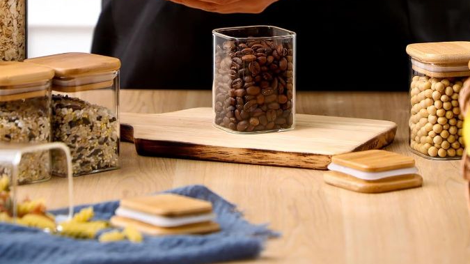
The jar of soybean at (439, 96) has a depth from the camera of 46.1 inches.
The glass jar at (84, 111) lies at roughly 45.0 inches from the camera.
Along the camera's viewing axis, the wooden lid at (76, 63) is 45.3 inches out.
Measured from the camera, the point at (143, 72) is 59.6 inches away.
